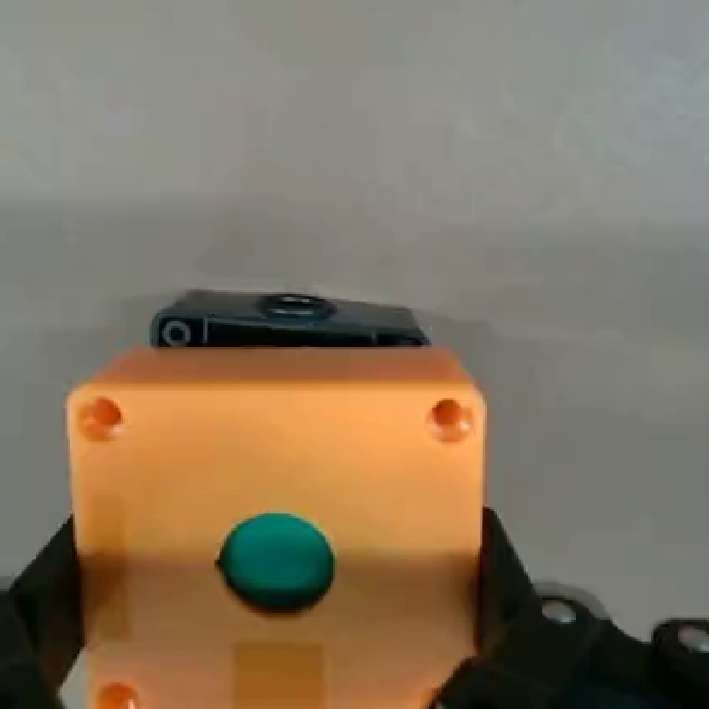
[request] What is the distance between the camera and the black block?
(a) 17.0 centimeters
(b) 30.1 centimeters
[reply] (a) 17.0 centimeters
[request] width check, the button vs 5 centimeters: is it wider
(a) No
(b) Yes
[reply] (a) No
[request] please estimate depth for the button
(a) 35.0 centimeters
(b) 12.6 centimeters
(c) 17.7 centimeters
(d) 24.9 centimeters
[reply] (b) 12.6 centimeters
